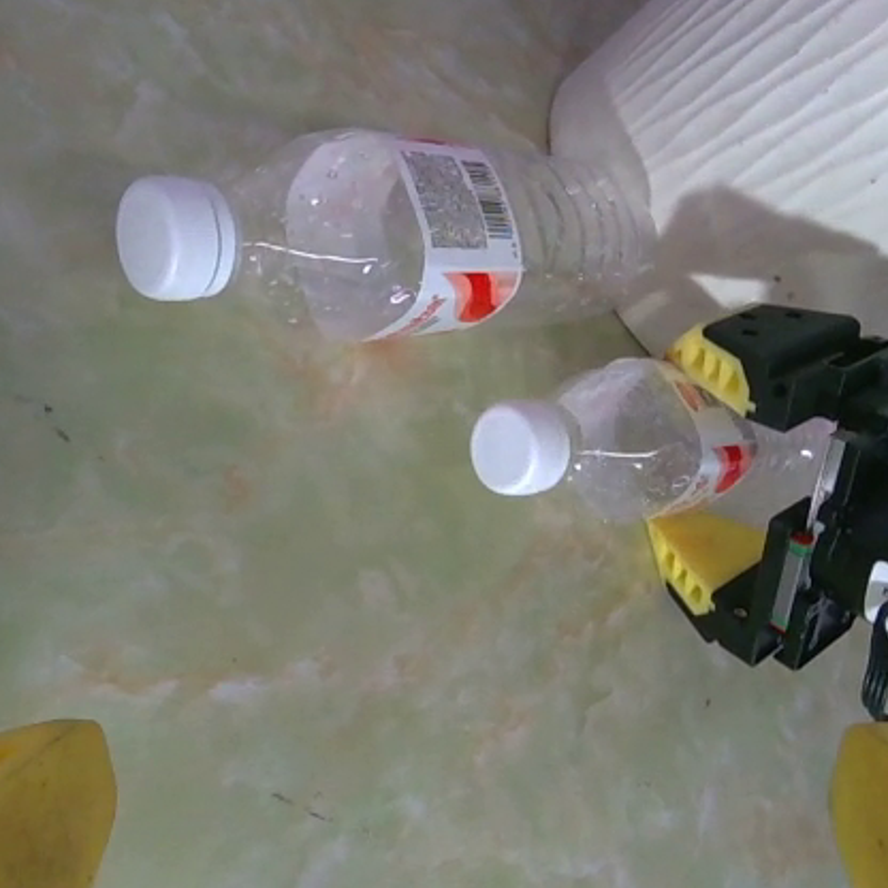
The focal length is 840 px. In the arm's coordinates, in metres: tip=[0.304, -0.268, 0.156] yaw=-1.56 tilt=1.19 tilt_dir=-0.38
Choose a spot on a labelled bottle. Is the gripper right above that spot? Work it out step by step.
Labelled bottle: at (387, 238)
Where the gripper would land: (42, 809)
Gap right in the image ≈ 0.038 m
Gap up in the image ≈ 0.153 m
Image right, in the arm's axes = (cos(yaw), sin(yaw)) = (cos(-1.56), sin(-1.56)) = (0.011, -1.000)
Image up, in the arm's axes = (-sin(yaw), cos(yaw)) = (1.000, 0.011)
Move = gap right × image right + gap up × image up = 0.038 × (0.011, -1.000) + 0.153 × (1.000, 0.011) = (0.153, -0.036) m
Target = tip + move = (0.304, -0.268) + (0.153, -0.036) = (0.457, -0.304) m
Distance to move = √(0.153² + (-0.036)²) = 0.157 m
Lined up (within 0.02 m)? 0.157 ≥ 0.02, so no
